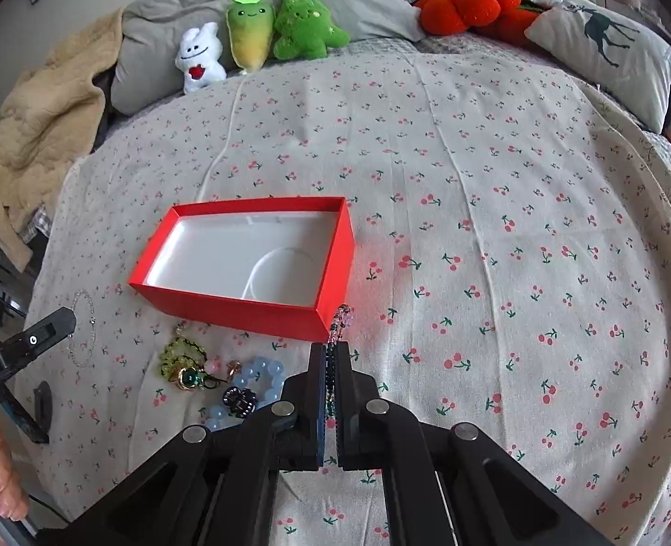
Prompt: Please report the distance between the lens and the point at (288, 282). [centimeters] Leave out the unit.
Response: 19.9

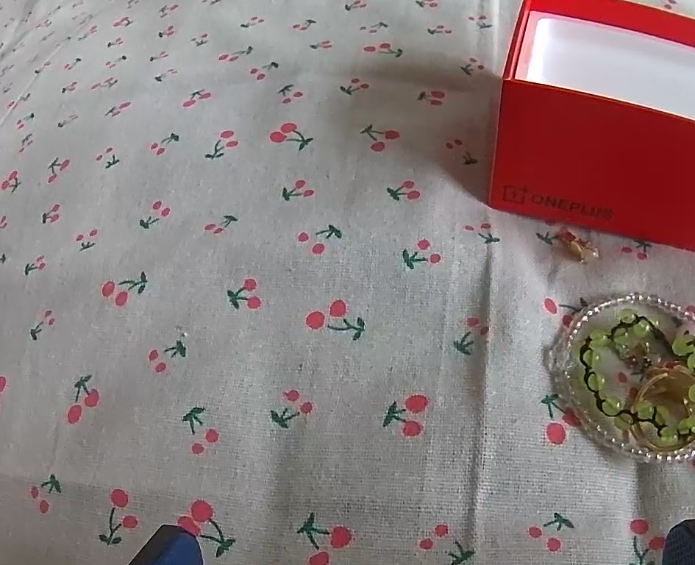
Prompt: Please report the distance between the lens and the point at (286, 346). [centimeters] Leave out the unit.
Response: 17.3

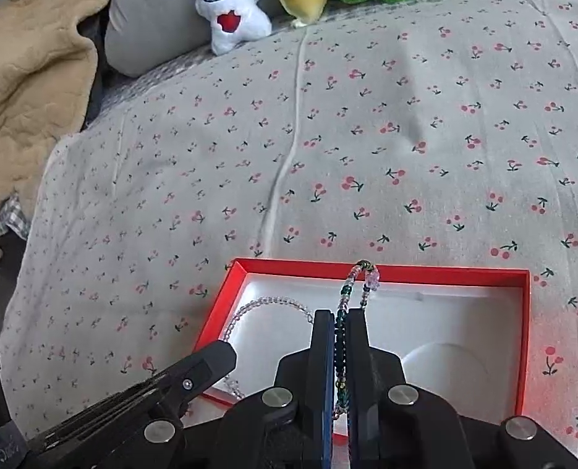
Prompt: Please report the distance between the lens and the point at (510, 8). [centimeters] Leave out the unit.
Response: 32.5

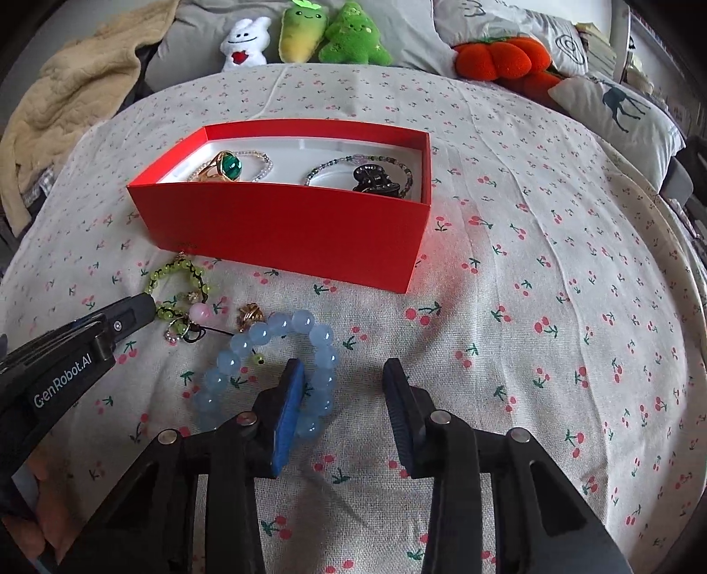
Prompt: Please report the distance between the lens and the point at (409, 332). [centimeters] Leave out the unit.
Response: 13.0

